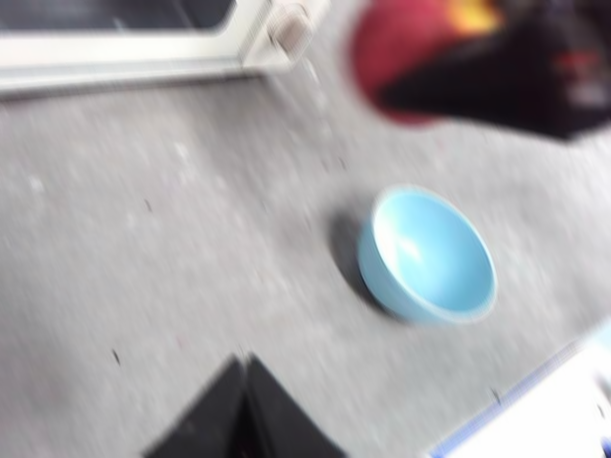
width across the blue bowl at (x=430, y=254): 12cm
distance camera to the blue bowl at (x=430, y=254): 49cm
